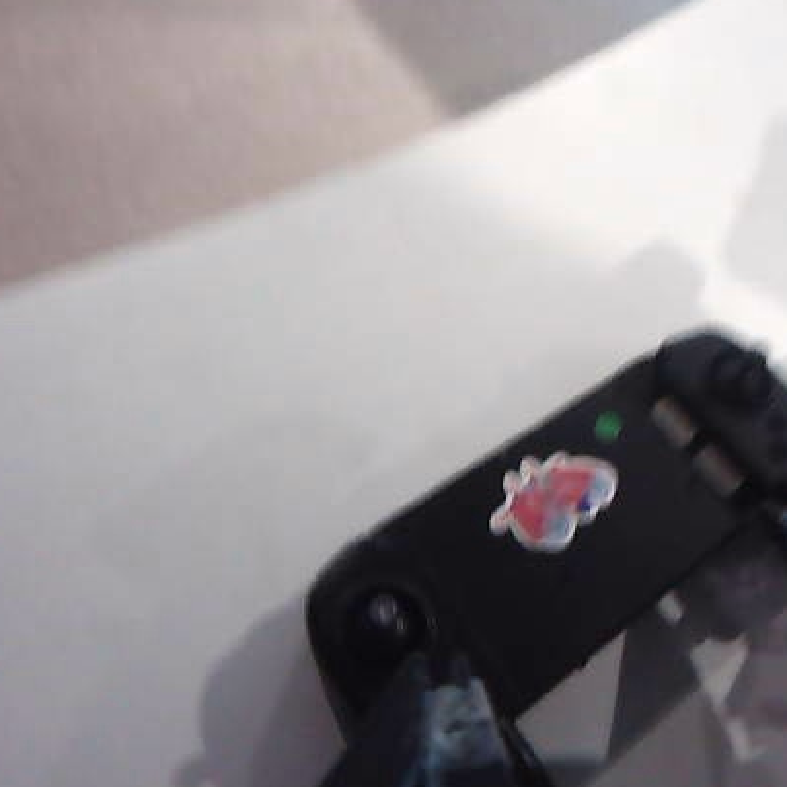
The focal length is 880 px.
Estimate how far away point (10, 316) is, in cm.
34.7
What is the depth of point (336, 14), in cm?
146.0
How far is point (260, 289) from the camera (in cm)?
37.7
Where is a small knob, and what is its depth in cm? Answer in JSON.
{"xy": [390, 610], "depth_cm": 28.9}
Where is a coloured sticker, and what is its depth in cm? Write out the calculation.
Location: (556, 497)
Edges: (538, 551), (569, 454)
Apparent span = √((569 - 538)² + (551 - 454)²) = 102 px
Actual span ≈ 3.9 cm
Distance = focal length × actual span / apparent span = 880 × 3.9 / 102 = 33.6 cm
